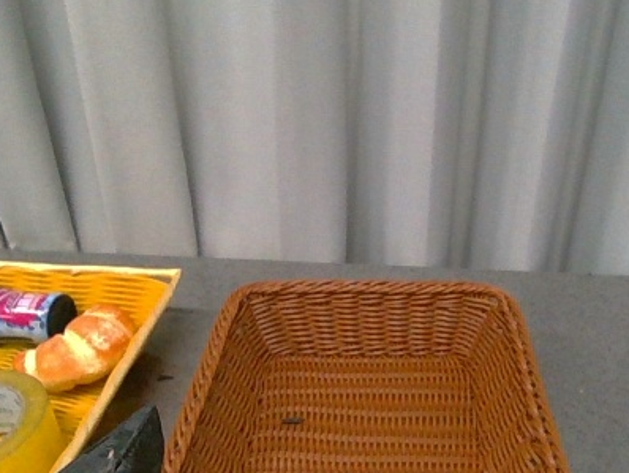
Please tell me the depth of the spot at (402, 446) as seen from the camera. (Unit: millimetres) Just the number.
448
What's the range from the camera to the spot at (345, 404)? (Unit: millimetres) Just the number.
493
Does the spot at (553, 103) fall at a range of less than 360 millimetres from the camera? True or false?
False
